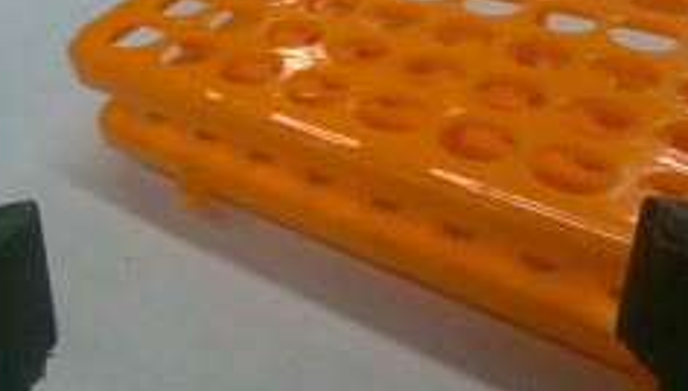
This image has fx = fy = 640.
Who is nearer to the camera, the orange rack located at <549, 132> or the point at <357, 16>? orange rack located at <549, 132>
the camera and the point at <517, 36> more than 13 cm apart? Yes.
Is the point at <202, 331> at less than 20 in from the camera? Yes.
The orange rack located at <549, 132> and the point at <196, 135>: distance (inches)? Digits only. 4.0
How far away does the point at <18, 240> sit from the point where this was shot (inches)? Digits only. 3.1
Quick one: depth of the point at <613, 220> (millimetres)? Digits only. 136
